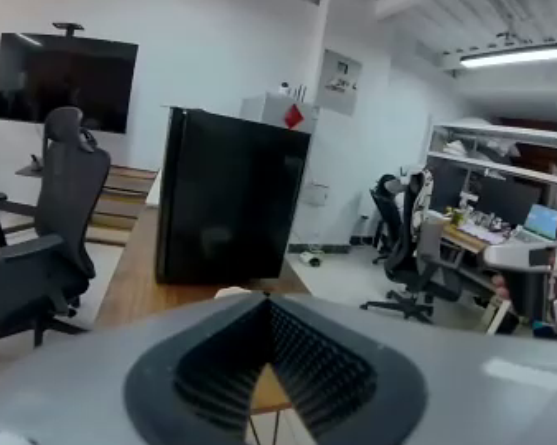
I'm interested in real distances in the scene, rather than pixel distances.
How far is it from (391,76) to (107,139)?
321.6cm

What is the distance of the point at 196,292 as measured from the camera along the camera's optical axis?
26.97 inches

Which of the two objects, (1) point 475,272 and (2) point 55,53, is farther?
(1) point 475,272

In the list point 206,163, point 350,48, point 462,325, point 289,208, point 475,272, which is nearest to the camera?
point 206,163

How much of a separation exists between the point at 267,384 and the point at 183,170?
1.656 ft

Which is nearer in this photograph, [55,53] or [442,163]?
[55,53]

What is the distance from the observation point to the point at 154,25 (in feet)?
5.236

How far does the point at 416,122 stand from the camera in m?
2.957

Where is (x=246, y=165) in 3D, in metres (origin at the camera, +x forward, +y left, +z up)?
(0.617, 0.081, 0.144)

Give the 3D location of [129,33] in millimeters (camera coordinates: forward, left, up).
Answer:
(1549, 1307, 1617)

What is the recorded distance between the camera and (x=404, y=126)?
2.894 metres

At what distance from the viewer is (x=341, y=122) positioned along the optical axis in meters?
2.372

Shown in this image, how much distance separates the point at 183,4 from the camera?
63.13 inches

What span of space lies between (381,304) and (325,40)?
241.6cm

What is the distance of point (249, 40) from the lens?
1934mm

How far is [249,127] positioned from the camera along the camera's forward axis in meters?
0.580

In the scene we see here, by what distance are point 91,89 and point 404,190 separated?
2408 millimetres

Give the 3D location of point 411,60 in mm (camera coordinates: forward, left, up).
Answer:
(2623, -1793, 2031)

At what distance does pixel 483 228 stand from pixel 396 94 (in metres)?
1.832

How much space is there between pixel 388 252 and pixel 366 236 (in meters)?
0.378

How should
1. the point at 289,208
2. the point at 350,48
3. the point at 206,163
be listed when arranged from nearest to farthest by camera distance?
the point at 206,163, the point at 289,208, the point at 350,48

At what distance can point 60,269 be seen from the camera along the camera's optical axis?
90.2 centimetres

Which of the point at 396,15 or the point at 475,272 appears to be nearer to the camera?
the point at 396,15
